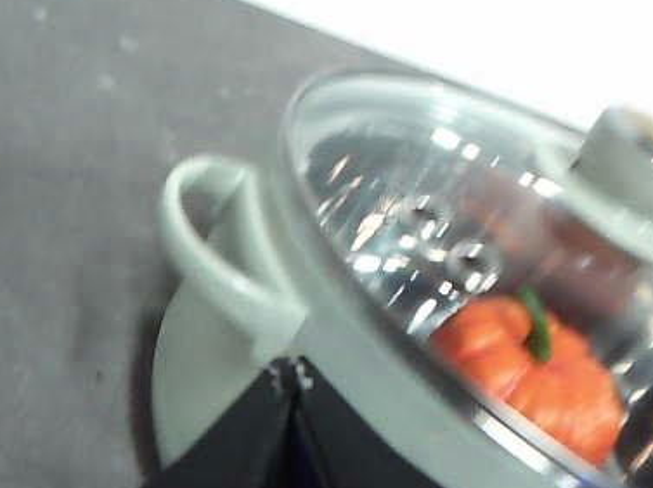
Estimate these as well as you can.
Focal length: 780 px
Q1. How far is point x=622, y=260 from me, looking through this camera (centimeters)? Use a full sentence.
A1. The estimated depth of point x=622, y=260 from the camera is 30.7 centimetres.

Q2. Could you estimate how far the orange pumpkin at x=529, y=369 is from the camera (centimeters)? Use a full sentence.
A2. Measured from the camera, the orange pumpkin at x=529, y=369 is 30.3 centimetres away.

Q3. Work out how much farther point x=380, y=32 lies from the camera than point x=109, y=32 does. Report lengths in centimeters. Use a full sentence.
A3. From the camera, point x=380, y=32 is more distant than point x=109, y=32 by 27.9 centimetres.

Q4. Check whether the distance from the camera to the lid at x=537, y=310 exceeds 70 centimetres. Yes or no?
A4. No.

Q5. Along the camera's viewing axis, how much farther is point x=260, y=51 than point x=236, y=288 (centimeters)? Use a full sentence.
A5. The front-to-back separation from point x=236, y=288 back to point x=260, y=51 is 48.9 centimetres.

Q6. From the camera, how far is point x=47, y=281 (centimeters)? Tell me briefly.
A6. Point x=47, y=281 is at a depth of 36.2 centimetres.

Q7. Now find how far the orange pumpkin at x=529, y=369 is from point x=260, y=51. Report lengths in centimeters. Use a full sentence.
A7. The orange pumpkin at x=529, y=369 lies at a distance from point x=260, y=51 of about 48.5 centimetres.

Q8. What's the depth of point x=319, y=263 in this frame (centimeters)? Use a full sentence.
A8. Seen from the camera, point x=319, y=263 lies at a depth of 22.8 centimetres.

